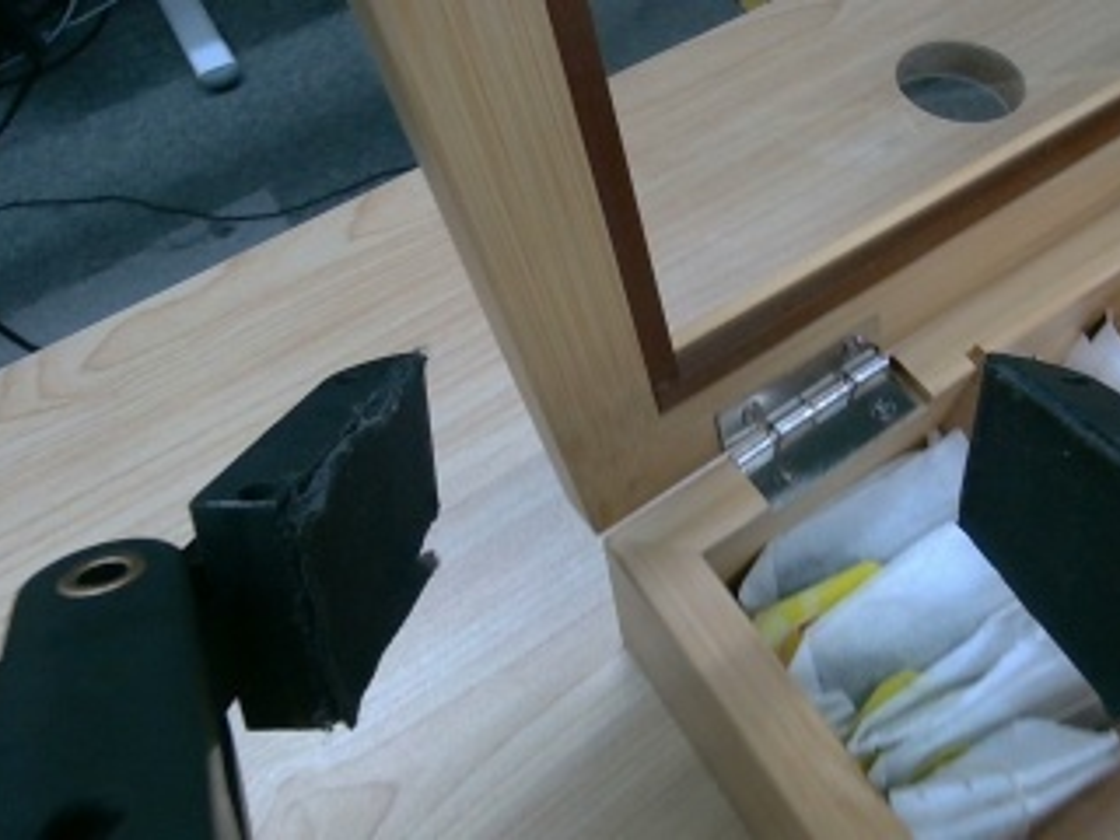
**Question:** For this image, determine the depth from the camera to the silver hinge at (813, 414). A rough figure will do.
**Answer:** I'd estimate 0.14 m.

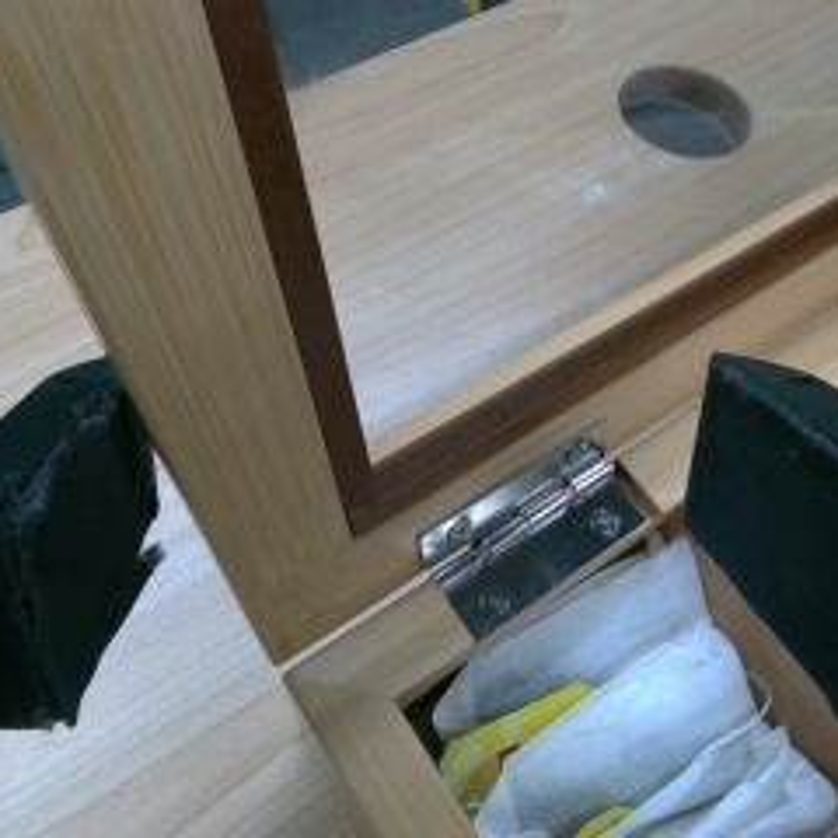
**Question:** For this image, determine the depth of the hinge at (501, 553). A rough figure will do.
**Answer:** I'd estimate 0.12 m.

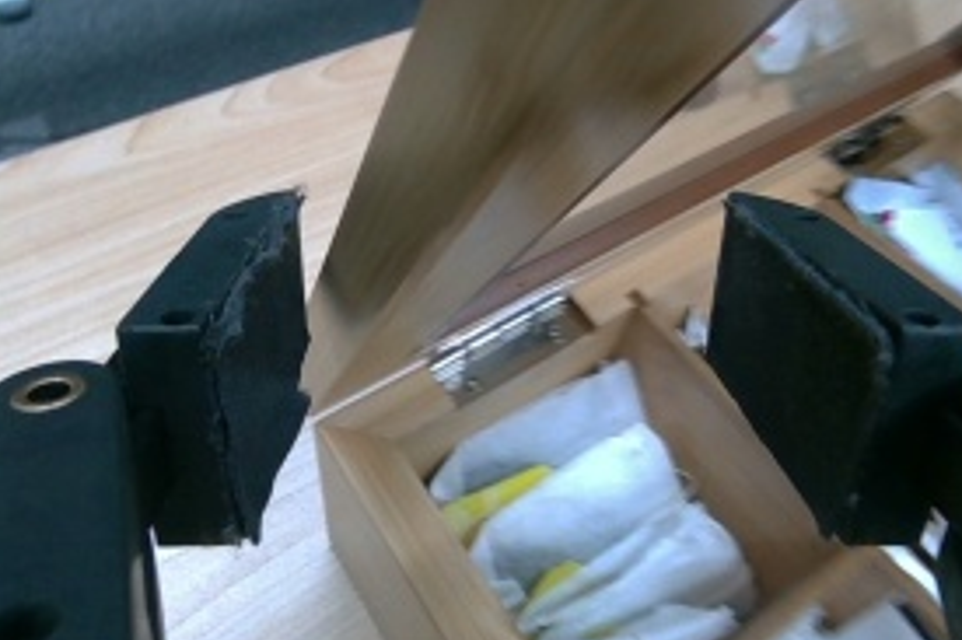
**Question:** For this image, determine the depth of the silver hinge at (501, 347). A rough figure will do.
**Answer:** I'd estimate 0.17 m.

